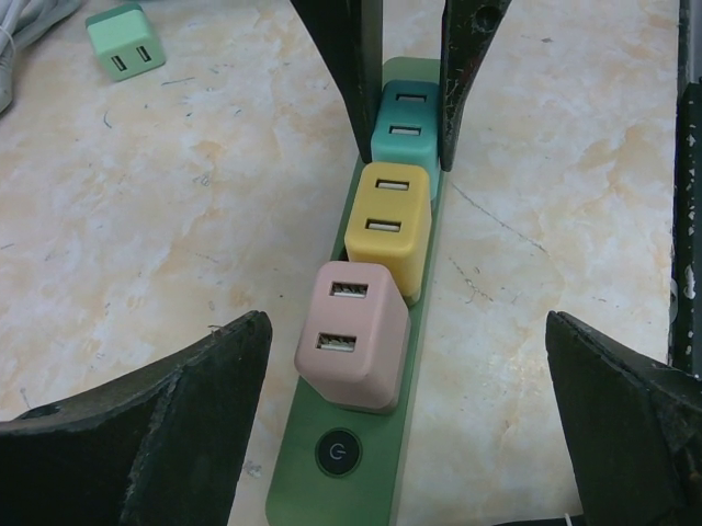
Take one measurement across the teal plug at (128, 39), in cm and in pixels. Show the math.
Actual span ≈ 4.1 cm
Edge pixels: (96, 52), (153, 30)
Apparent span = √((153 - 96)² + (52 - 30)²) = 61 px
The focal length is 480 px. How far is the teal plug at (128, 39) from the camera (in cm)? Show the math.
Depth = focal length · actual span / apparent span = 480 · 4.1 / 61 = 32.3 cm
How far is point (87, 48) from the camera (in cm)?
36.5
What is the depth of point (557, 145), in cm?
28.0
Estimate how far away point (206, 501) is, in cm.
10.4
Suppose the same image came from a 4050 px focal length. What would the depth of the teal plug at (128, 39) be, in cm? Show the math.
Depth = focal length · actual span / apparent span = 4050 · 4.1 / 61 = 272.2 cm
